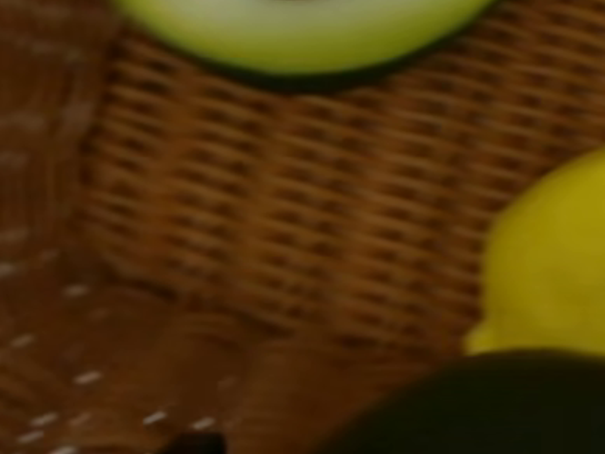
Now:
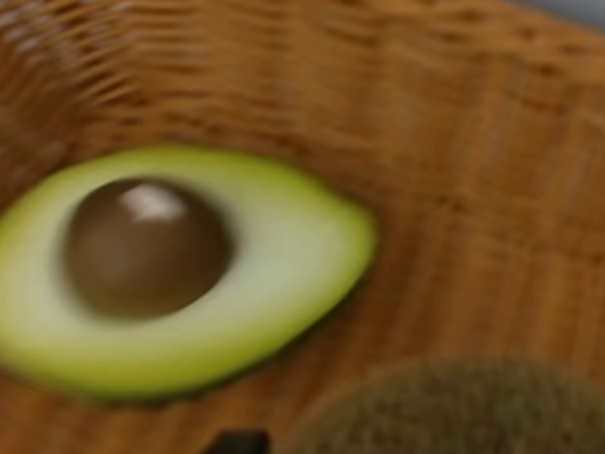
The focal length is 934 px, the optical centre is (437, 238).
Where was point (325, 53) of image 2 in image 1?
out of view
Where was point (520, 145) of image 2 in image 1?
out of view
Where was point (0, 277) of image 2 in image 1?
out of view
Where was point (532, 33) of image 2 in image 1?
out of view
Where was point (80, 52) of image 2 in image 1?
out of view
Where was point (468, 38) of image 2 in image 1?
out of view
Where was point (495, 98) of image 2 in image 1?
out of view
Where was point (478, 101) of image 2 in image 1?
out of view
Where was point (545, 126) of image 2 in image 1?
out of view
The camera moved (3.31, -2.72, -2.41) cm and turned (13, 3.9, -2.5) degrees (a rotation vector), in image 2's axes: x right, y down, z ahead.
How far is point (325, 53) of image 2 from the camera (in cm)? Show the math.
In image 1: out of view, so can't triangulate
Depth ≈ 27.4 cm
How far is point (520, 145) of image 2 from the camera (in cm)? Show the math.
In image 1: out of view, so can't triangulate
Depth ≈ 28.8 cm
